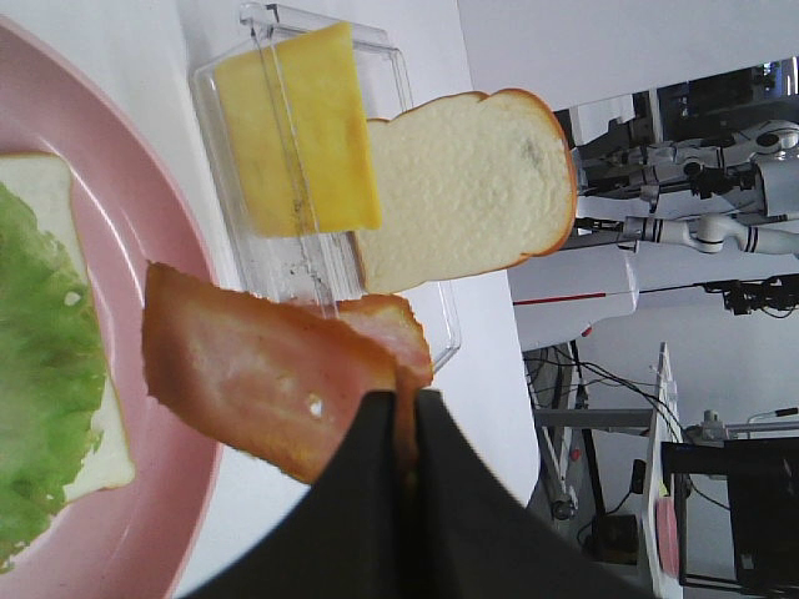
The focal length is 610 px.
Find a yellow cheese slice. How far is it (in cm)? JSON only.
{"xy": [326, 156], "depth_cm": 25.3}
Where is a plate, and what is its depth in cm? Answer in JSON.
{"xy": [120, 543], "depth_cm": 20.9}
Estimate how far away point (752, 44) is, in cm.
54.7
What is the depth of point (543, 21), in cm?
60.3
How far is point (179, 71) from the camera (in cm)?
27.6
